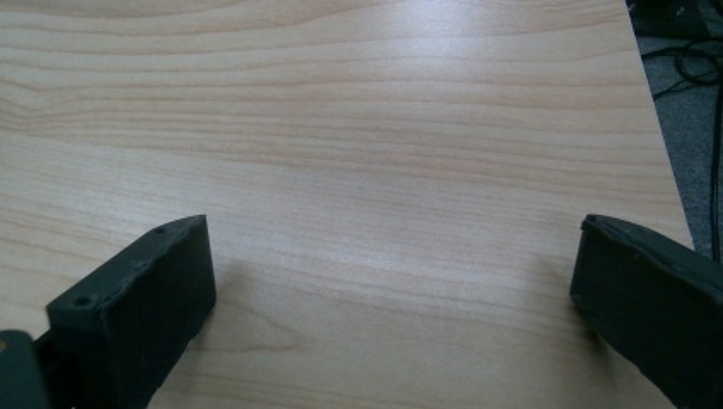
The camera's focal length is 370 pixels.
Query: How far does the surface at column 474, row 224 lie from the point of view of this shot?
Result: The surface at column 474, row 224 sits about 4.1 inches away.
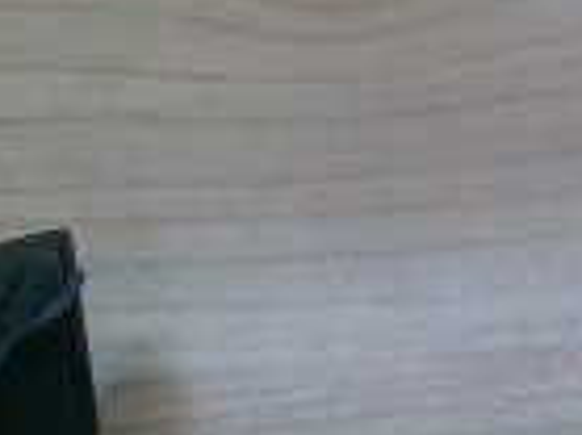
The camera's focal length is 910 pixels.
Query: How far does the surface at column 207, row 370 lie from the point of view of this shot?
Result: The surface at column 207, row 370 sits about 4.0 inches away.
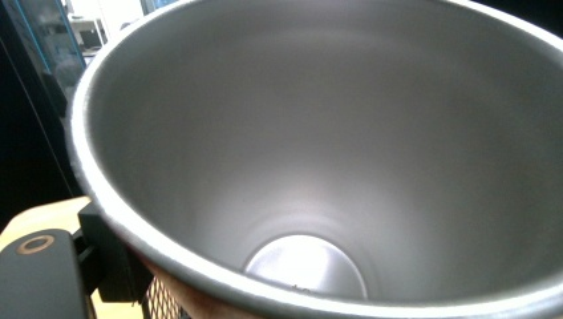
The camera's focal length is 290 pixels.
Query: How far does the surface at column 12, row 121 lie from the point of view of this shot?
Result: The surface at column 12, row 121 sits about 39.8 inches away.
